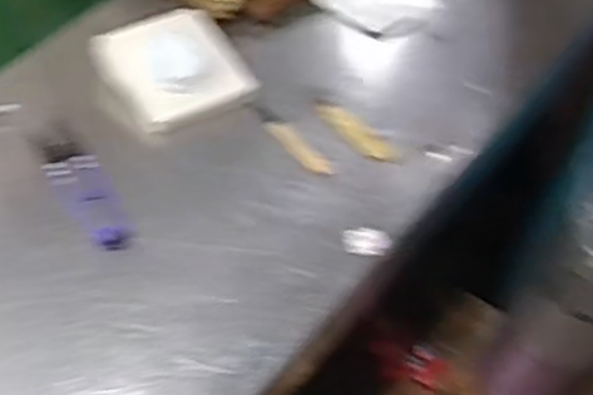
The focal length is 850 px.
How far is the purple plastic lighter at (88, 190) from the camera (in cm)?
53.7
